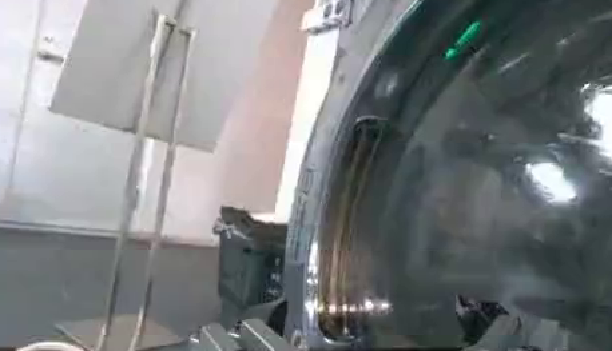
How big is the depth gap between the spot at (153,336) and the spot at (326,222)? Tell me briefly. Approximately 3.6 ft.
How big is the depth gap between the spot at (0,119) and the spot at (110,28)? Tell me briefly. Looks like 5.1 ft.
Which one's nearer, the spot at (115,10) or the spot at (245,27)? Answer in a sentence. It looks like the spot at (115,10) is nearer.
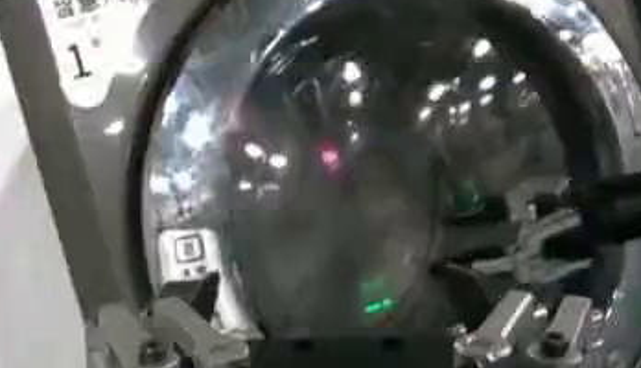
How big is the depth gap between the spot at (621,109) and the spot at (163,72)? Tell me briefly. Approximately 0.4 ft.
